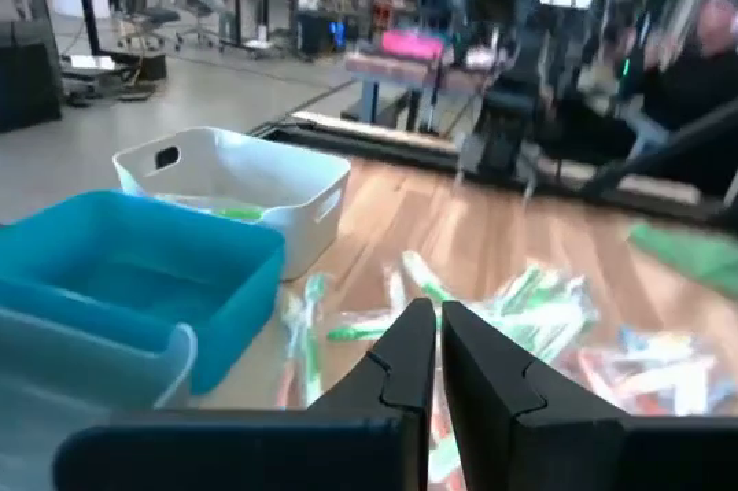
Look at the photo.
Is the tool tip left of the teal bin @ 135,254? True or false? false
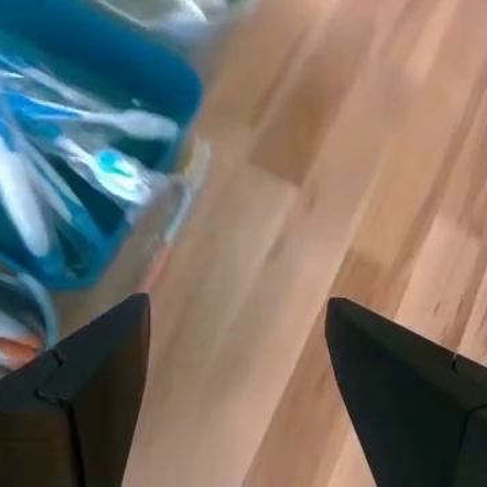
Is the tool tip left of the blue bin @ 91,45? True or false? false
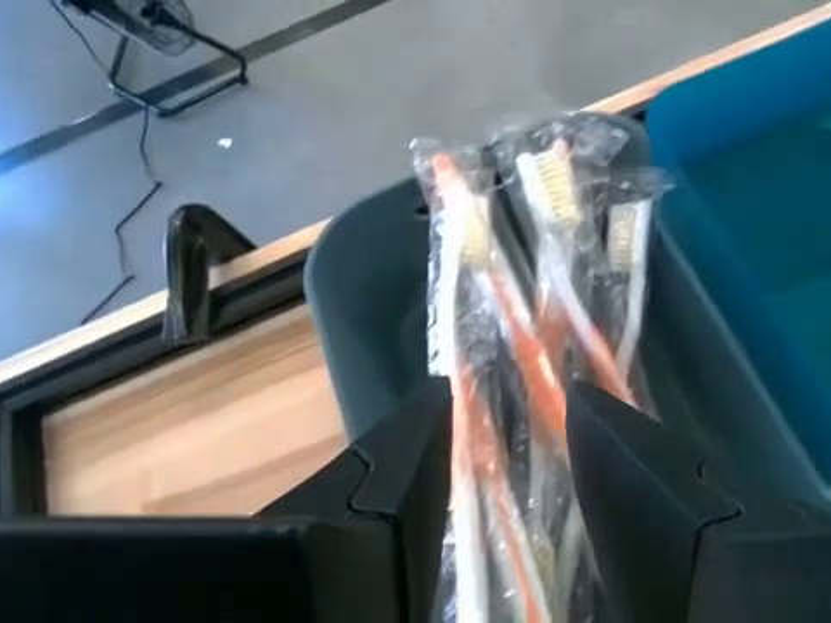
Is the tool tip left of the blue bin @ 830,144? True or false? true
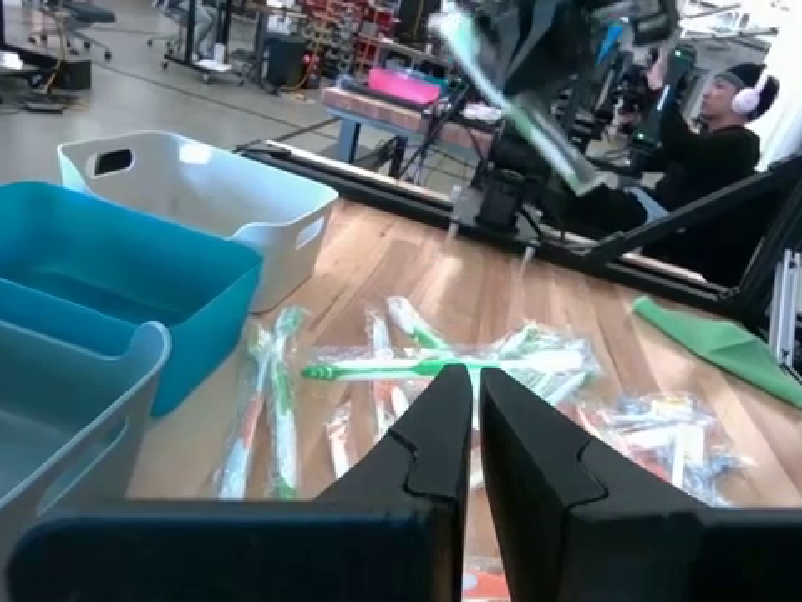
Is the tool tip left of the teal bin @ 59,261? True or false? false
